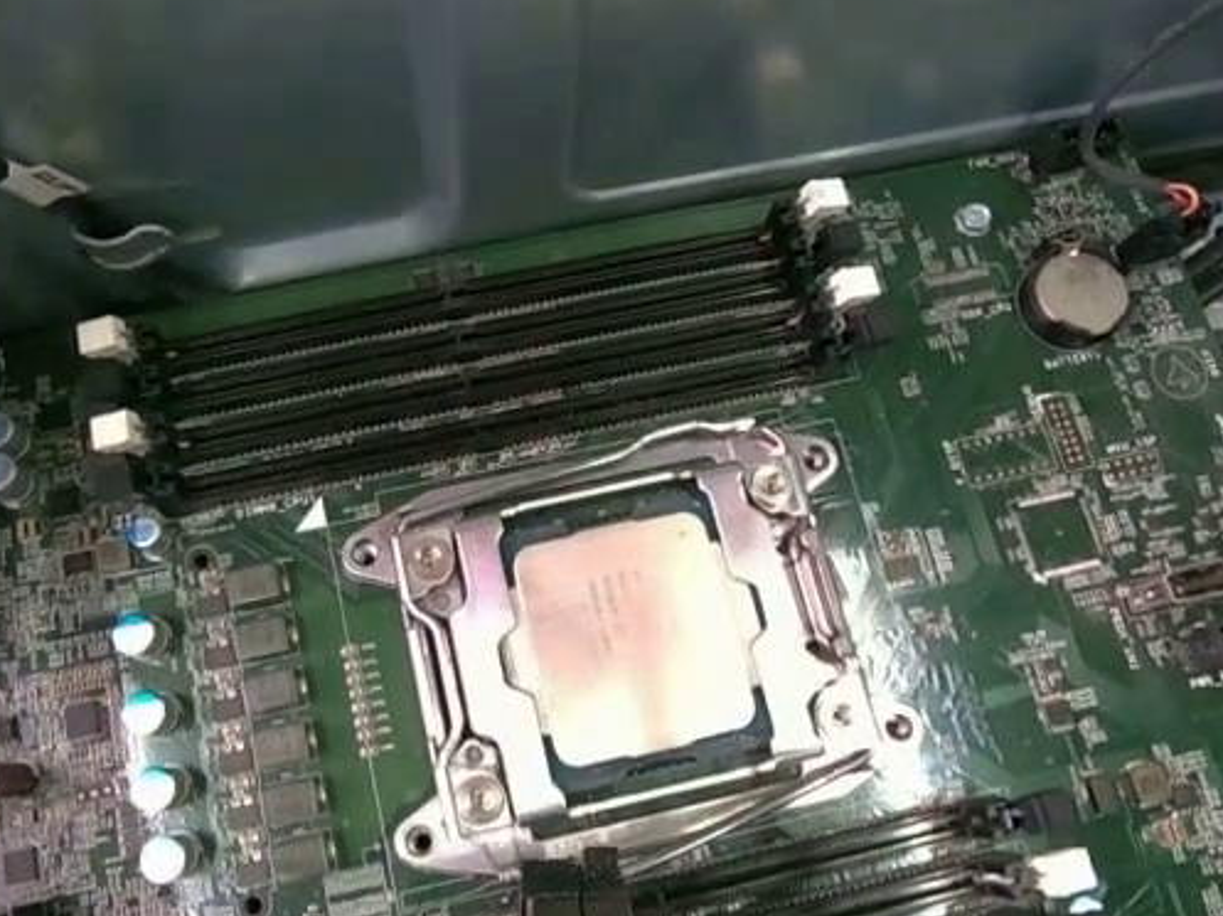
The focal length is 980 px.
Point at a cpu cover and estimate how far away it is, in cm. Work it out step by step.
Position in the image: (466, 712)
Edge pixels: (423, 701), (837, 594)
Apparent size = √((837 − 423)² + (701 − 594)²) = 428 px
True size ≈ 8.3 cm
Distance from the camera = focal length × true size / apparent size = 980 × 8.3 / 428 = 19.0 cm
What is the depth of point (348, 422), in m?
0.199
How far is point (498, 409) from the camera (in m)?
0.202
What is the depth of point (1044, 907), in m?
0.169
